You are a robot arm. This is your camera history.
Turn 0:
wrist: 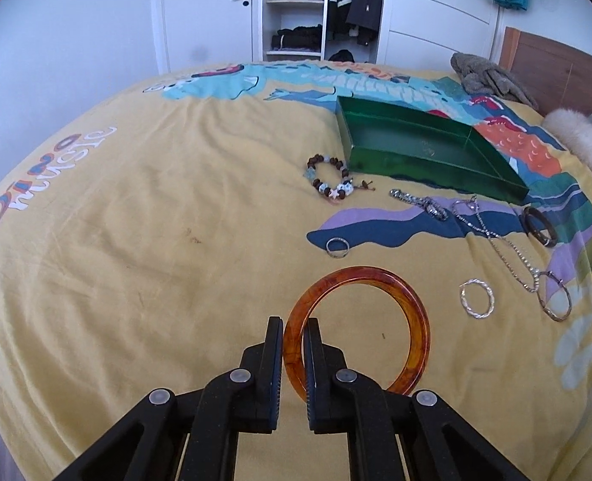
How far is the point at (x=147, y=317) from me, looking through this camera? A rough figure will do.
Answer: roughly 7 inches
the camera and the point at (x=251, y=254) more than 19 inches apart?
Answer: no
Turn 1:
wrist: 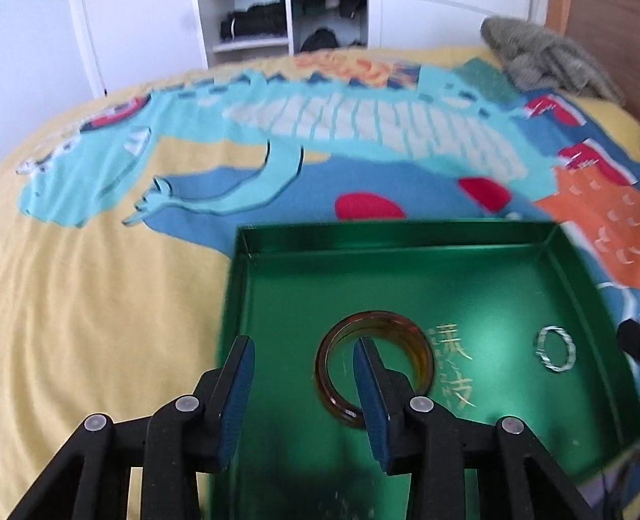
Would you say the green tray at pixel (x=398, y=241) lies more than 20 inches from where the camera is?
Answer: no
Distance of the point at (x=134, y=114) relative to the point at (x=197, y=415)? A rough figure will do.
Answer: roughly 26 inches
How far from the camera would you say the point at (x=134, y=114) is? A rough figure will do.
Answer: roughly 20 inches
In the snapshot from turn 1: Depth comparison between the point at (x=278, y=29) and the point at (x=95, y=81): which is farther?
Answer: the point at (x=95, y=81)
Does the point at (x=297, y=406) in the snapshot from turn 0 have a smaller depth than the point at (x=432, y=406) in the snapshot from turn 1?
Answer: no
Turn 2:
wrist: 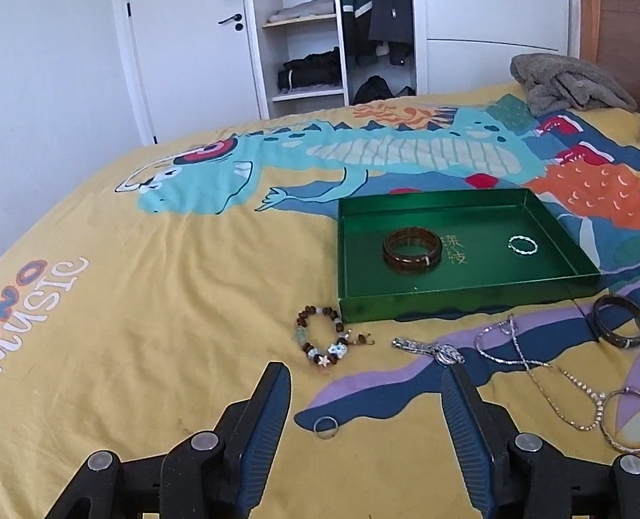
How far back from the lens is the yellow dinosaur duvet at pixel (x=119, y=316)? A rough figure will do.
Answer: roughly 17 inches
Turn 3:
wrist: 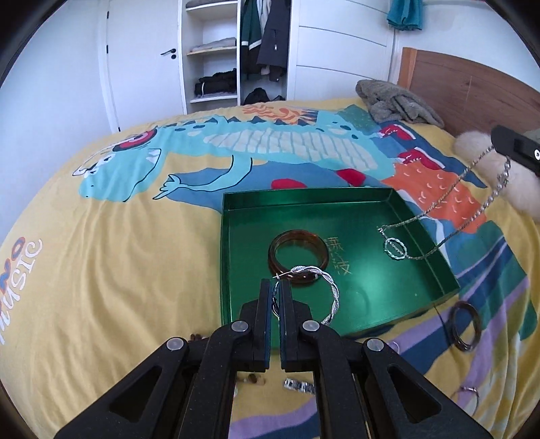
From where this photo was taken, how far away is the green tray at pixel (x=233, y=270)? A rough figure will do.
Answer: roughly 10 inches
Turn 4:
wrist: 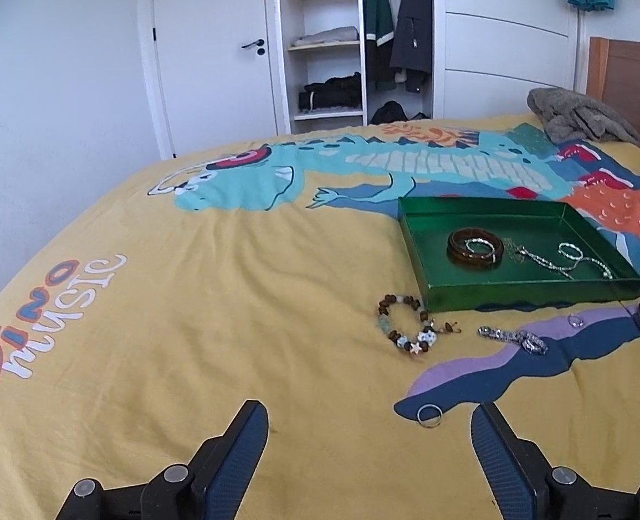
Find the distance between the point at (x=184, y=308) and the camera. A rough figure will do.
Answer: roughly 15 inches
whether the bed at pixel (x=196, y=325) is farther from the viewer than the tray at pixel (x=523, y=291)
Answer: yes
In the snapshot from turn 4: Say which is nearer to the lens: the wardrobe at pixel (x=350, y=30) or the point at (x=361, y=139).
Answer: the point at (x=361, y=139)
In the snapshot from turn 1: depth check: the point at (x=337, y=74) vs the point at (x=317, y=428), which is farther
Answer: the point at (x=337, y=74)
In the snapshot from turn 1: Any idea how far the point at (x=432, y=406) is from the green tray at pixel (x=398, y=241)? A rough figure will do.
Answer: roughly 7 inches
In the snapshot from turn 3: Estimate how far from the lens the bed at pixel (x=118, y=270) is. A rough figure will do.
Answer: roughly 9 inches
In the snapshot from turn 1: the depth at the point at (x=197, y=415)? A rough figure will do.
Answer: roughly 3 inches
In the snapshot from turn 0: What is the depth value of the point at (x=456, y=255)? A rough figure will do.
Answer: roughly 9 inches
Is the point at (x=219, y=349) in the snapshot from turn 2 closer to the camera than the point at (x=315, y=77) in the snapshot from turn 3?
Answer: yes
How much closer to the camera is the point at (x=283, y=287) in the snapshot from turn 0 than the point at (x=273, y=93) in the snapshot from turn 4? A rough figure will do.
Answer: 73 inches
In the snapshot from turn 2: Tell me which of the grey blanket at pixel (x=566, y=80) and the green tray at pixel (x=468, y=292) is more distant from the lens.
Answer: the grey blanket
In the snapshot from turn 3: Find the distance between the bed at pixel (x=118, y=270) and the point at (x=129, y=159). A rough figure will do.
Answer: roughly 16 inches
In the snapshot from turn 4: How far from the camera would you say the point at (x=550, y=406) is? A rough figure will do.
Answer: roughly 9 inches
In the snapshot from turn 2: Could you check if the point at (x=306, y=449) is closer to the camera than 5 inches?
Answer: no
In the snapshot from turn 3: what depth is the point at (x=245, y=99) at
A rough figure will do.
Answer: roughly 52 inches
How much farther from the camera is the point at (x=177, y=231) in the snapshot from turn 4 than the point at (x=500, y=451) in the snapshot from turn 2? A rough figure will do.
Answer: 20 inches
